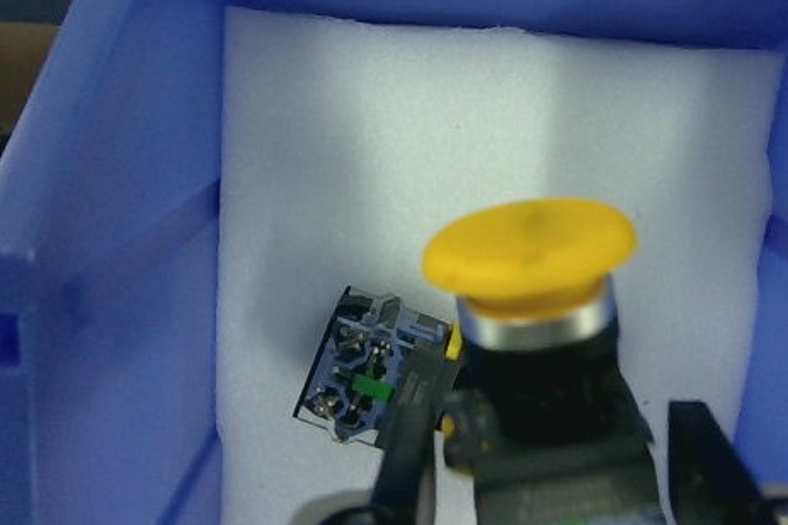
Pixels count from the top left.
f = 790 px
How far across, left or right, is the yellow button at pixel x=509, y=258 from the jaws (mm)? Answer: left: 8 millimetres
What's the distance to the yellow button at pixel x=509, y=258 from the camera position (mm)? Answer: 148 millimetres
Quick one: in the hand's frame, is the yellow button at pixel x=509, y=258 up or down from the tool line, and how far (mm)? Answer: up: 40 millimetres
